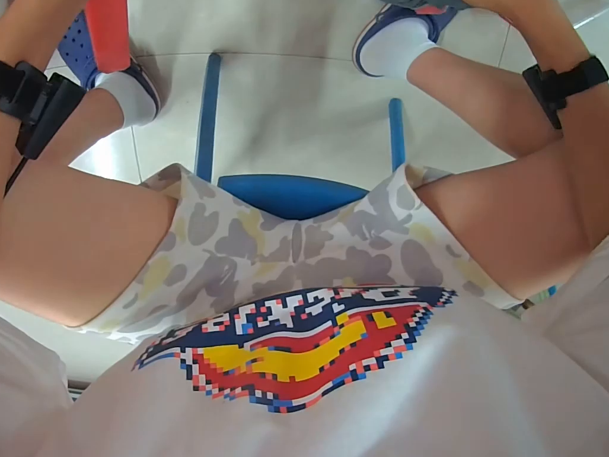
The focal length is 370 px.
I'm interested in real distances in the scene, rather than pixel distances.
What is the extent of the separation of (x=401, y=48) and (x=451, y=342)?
0.575 meters

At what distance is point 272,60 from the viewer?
2.134 feet

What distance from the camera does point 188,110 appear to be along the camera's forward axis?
2.268ft

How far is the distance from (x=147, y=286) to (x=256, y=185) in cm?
19.7

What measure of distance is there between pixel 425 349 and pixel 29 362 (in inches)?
10.55

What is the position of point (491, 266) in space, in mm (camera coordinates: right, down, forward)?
(202, 37, 354)

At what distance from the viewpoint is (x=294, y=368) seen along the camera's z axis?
0.224m

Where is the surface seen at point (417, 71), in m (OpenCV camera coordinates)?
(0.185, -0.248, 0.523)

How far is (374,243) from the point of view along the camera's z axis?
0.386 m

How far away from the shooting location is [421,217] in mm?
368

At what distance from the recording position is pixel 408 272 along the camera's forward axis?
1.235 feet

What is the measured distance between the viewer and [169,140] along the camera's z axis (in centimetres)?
73.7

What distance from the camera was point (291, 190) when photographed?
1.519 ft

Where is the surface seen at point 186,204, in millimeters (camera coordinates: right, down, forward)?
(-124, -27, 372)

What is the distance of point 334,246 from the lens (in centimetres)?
39.3

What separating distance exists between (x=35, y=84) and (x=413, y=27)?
0.585 m

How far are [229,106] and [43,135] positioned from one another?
1.650 ft
